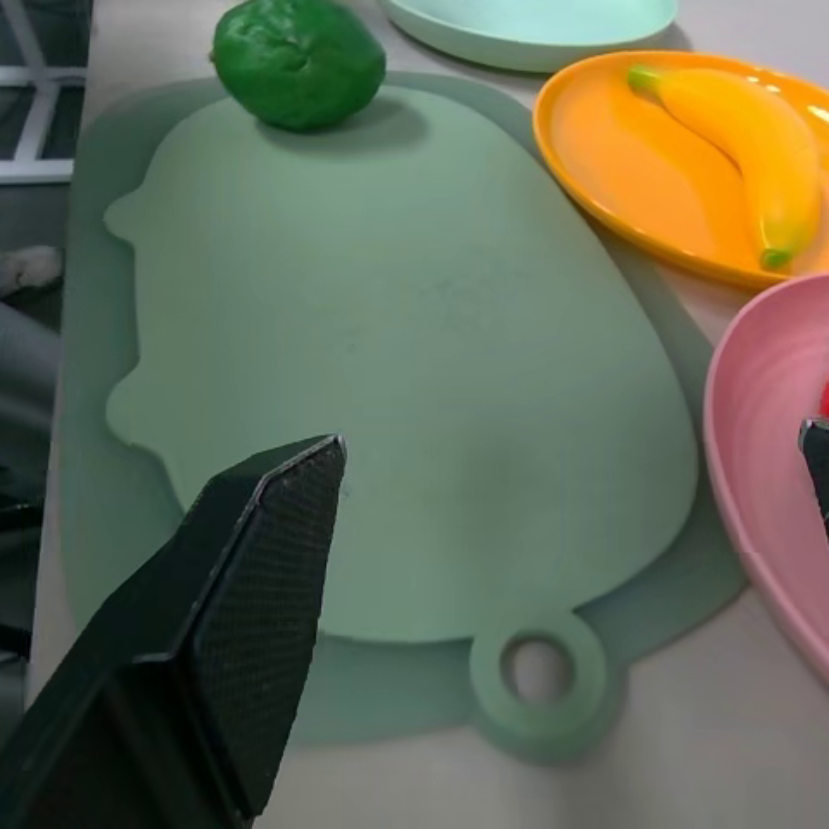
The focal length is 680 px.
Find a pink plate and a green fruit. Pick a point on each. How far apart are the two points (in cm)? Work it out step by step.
Pink plate: pixel (781, 349), depth ≈ 23.8 cm
Green fruit: pixel (297, 61), depth ≈ 27.3 cm
Gap across the image ≈ 21.6 cm
Depth gap = 27.3 - 23.8 = 3.5 cm
Distance = √(gap across the image² + depth gap²) = √(21.6² + 3.5²) = 21.9 cm
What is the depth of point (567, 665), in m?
0.170
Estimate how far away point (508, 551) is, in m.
0.186
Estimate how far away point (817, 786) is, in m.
0.160
